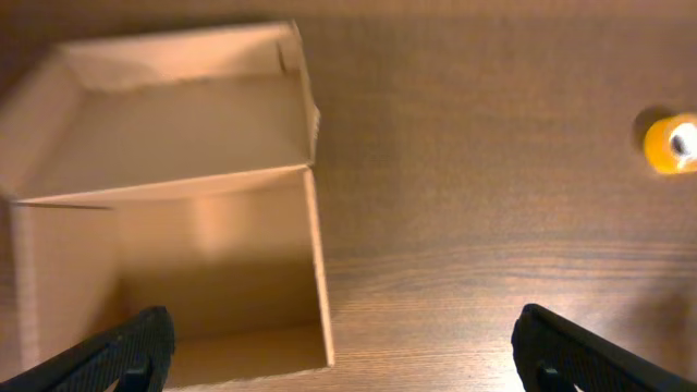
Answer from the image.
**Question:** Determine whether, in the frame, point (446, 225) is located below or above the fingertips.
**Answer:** Above.

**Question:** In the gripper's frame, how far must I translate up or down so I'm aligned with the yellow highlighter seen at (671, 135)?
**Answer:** 2.5 cm down.

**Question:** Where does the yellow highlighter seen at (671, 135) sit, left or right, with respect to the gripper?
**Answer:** Right.

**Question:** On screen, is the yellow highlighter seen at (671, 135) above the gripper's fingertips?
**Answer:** Yes.

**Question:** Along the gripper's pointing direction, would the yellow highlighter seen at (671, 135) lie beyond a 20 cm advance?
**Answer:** Yes.

